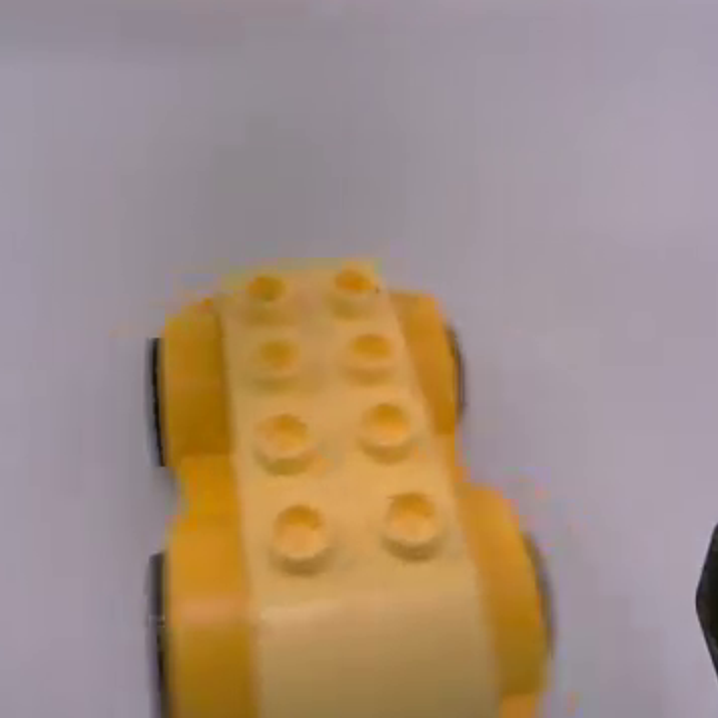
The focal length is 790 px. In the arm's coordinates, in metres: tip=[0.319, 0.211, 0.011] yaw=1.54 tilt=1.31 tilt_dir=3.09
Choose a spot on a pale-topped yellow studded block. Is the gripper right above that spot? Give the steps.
Pale-topped yellow studded block: at (375, 664)
Spot straight below the gripper: (310, 643)
Error right in the image: about 0.009 m
Error up in the image: about -0.002 m
Image right, in the arm's axes = (cos(yaw), sin(yaw)) = (cos(1.54), sin(1.54)) = (0.031, 1.000)
Image up, in the arm's axes = (-sin(yaw), cos(yaw)) = (-1.000, 0.031)
Move = error right * image right + error up * image up = 0.009 * (0.031, 1.000) + (-0.002) * (-1.000, 0.031) = (0.002, 0.009) m
Goal = tip + move = (0.319, 0.211) + (0.002, 0.009) = (0.321, 0.220) m
Distance to move = sqrt(0.002^2 + 0.009^2) = 0.009 m
Lined up (within 0.02 m)? 0.009 < 0.02, so yes
